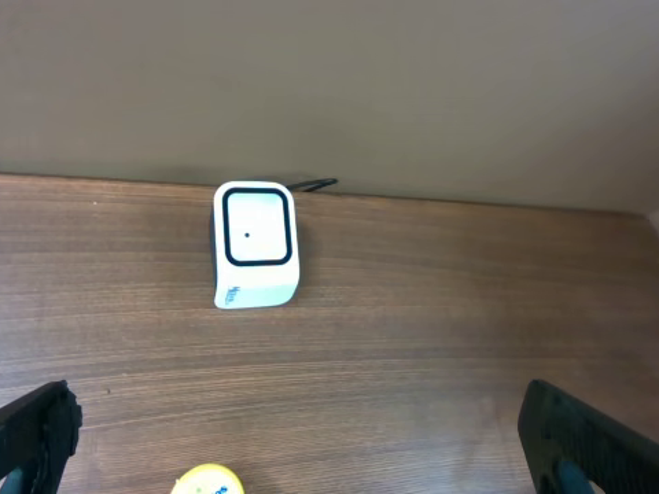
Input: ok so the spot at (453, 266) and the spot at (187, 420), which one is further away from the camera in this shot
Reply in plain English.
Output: When the spot at (453, 266) and the spot at (187, 420) are compared by camera distance, the farther is the spot at (453, 266).
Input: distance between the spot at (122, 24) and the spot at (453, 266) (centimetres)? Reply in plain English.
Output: The vector from the spot at (122, 24) to the spot at (453, 266) has a length of 49.8 cm.
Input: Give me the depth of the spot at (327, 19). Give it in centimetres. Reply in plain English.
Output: The z-distance from the camera to the spot at (327, 19) is 41.1 cm.
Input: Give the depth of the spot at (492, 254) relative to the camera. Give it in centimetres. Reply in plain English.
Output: Looking through the camera, the spot at (492, 254) is about 68.1 cm away.
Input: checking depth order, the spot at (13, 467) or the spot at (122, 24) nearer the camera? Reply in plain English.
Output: In the depth comparison of the spot at (13, 467) and the spot at (122, 24), the closer one is the spot at (13, 467).
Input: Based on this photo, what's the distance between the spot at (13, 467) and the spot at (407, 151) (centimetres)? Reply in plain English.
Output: distance from the spot at (13, 467) to the spot at (407, 151) is roughly 57.3 cm
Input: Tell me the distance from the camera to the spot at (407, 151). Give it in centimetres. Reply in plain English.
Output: The spot at (407, 151) sits 59.8 cm from the camera.
